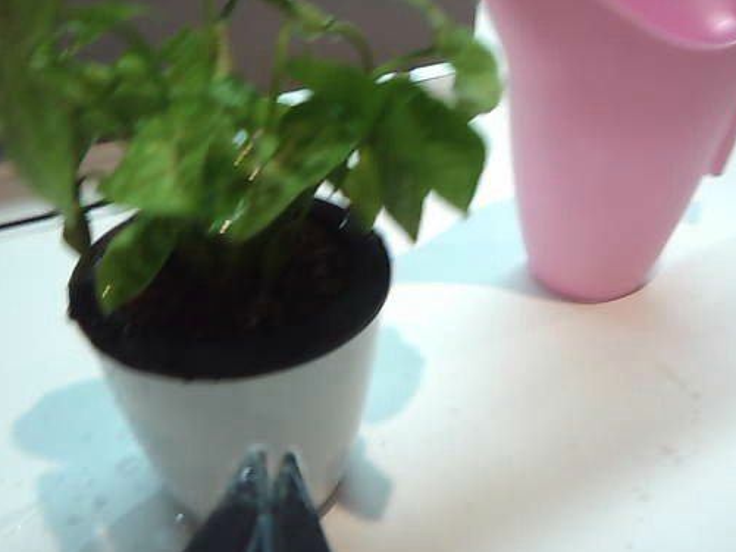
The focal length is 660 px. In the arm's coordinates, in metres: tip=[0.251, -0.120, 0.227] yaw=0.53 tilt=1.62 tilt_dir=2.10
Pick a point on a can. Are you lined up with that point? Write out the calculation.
Can: pixel (620, 150)
Where the gripper would land if lowered vertically: below the image
Gap right in the image ≈ 0.164 m
Gap up in the image ≈ 0.292 m
Image right, in the arm's axes = (cos(yaw), sin(yaw)) = (cos(0.53), sin(0.53)) = (0.863, 0.506)
Image up, in the arm's axes = (-sin(yaw), cos(yaw)) = (-0.506, 0.863)
Move = gap right × image right + gap up × image up = 0.164 × (0.863, 0.506) + 0.292 × (-0.506, 0.863) = (-0.006, 0.335) m
New position = tip + move = (0.251, -0.120) + (-0.006, 0.335) = (0.245, 0.215) m
Distance to move = √((-0.006)² + 0.335²) = 0.335 m
Lined up (within 0.02 m)? 0.335 ≥ 0.02, so no
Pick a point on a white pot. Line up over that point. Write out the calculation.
White pot: pixel (241, 420)
Where the gripper would land if lowered vertically: below the image
Gap right in the image ≈ -0.033 m
Gap up in the image ≈ 0.116 m
Image right, in the arm's axes = (cos(yaw), sin(yaw)) = (cos(0.53), sin(0.53)) = (0.863, 0.506)
Image up, in the arm's axes = (-sin(yaw), cos(yaw)) = (-0.506, 0.863)
Move = gap right × image right + gap up × image up = -0.033 × (0.863, 0.506) + 0.116 × (-0.506, 0.863) = (-0.087, 0.083) m
New position = tip + move = (0.251, -0.120) + (-0.087, 0.083) = (0.164, -0.037) m
Distance to move = √((-0.087)² + 0.083²) = 0.120 m
Lined up already (within 0.02 m)? 0.120 ≥ 0.02, so no
